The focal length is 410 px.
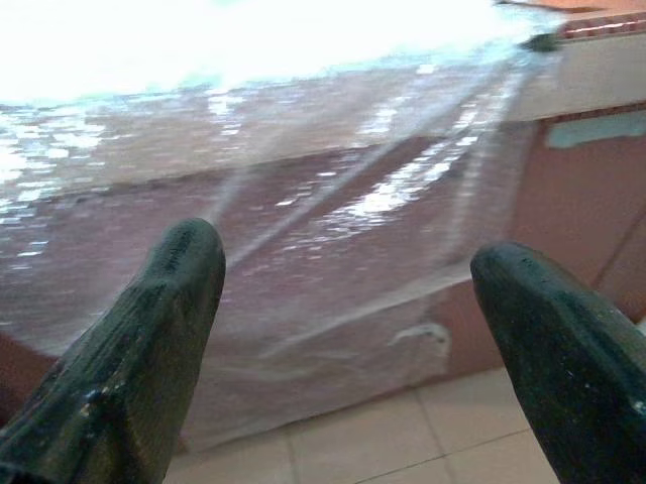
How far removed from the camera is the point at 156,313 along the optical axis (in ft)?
0.215

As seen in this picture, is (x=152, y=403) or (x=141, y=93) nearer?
(x=152, y=403)

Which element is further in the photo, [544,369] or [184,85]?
[184,85]

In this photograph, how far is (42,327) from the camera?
0.308 metres

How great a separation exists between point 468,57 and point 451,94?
25 mm

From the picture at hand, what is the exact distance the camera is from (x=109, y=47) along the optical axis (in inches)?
8.71

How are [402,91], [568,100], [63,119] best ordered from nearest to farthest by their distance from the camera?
[63,119]
[402,91]
[568,100]

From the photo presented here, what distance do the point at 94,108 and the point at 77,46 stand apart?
3.3cm

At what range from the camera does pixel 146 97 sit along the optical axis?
0.742 ft

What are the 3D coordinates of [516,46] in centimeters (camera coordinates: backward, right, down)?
(-27.6, 12.8, -13.2)

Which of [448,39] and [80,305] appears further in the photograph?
[80,305]

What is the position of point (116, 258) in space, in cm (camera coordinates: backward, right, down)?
(-29.5, -15.1, 1.2)

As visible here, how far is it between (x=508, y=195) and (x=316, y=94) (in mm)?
230

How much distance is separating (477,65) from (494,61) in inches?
0.48

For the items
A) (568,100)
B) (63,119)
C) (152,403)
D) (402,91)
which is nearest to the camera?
(152,403)

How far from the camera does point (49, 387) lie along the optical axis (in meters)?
0.055

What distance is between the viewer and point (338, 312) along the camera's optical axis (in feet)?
1.541

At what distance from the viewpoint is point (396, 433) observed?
0.821m

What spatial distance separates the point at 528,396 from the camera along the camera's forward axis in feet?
0.255

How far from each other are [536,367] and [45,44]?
0.267m

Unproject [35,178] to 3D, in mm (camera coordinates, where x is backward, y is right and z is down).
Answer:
(-235, -167, -36)

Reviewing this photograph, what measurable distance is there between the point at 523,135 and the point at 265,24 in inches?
9.06

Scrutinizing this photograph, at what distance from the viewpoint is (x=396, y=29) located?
0.835 feet
